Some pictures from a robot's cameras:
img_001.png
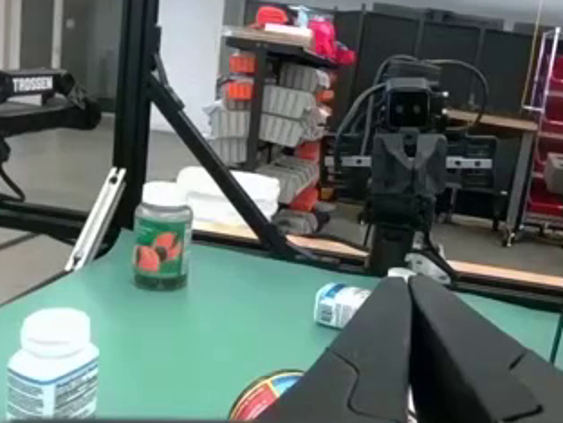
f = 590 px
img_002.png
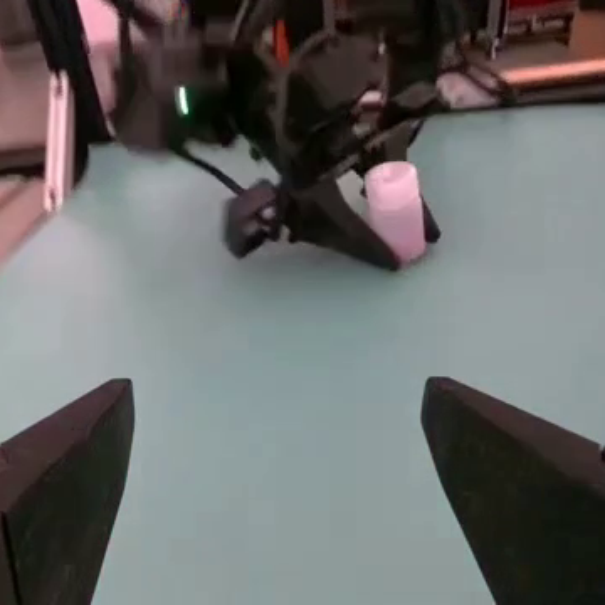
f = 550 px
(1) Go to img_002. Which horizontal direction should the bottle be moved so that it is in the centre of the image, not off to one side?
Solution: Left
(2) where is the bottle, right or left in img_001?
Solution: Left
